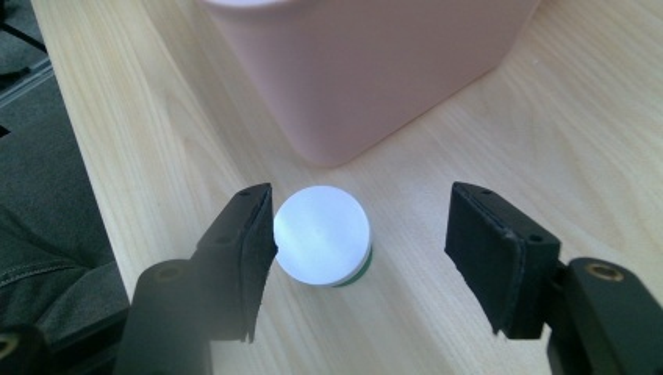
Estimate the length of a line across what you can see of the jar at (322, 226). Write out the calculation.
True size ≈ 4.0 cm
Edge pixels: (322, 186), (322, 285)
Size in the image = 285 - 186 = 99 px
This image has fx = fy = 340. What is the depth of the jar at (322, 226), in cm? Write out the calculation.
Distance = focal length * true size / size in the image = 340 * 4.0 / 99 = 13.7 cm
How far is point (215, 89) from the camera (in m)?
0.23
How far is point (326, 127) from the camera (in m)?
0.15
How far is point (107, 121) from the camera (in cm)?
24.0
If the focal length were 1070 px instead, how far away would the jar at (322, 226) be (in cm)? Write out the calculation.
Distance = focal length * true size / size in the image = 1070 * 4.0 / 99 = 43.2 cm
